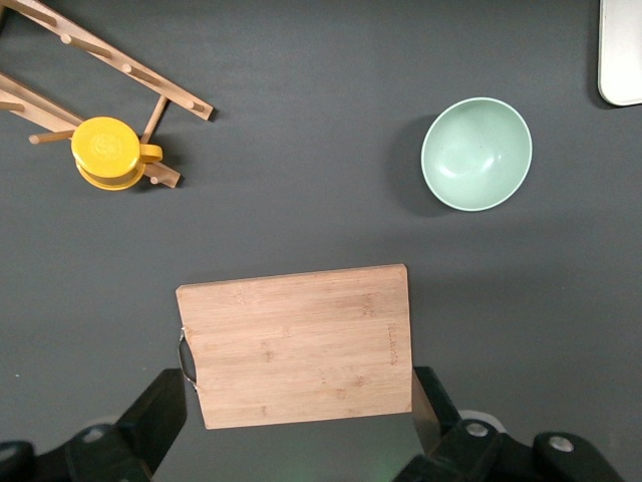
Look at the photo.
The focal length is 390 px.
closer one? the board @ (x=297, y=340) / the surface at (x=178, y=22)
the surface at (x=178, y=22)
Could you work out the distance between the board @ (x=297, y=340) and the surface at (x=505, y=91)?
44.3 cm
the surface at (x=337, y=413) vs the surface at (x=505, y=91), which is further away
the surface at (x=337, y=413)
